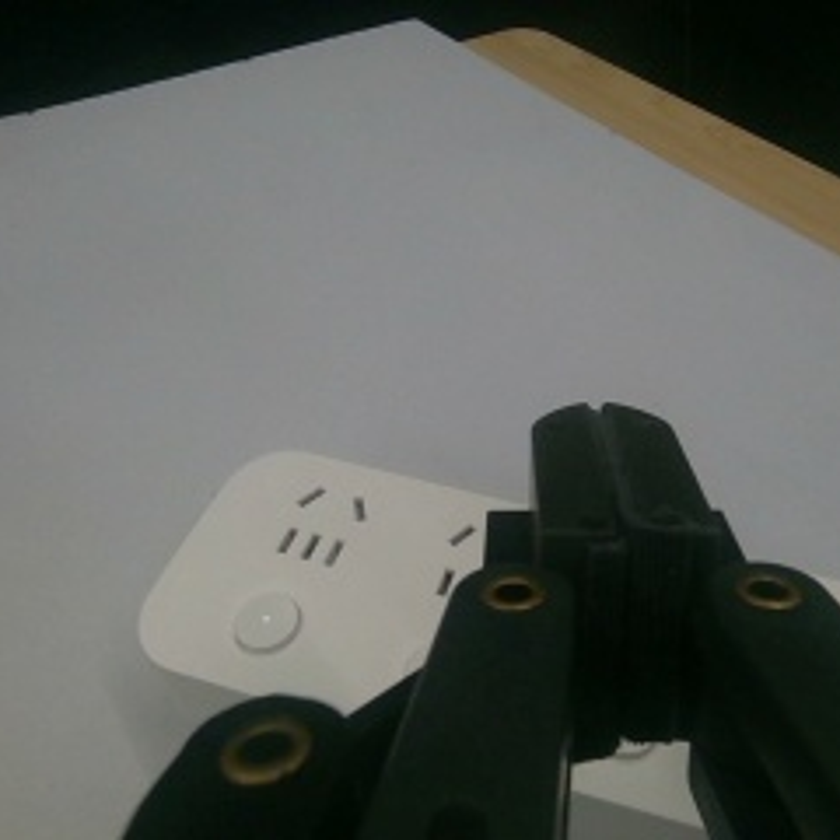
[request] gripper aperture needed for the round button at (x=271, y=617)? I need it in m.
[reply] About 0.015 m.
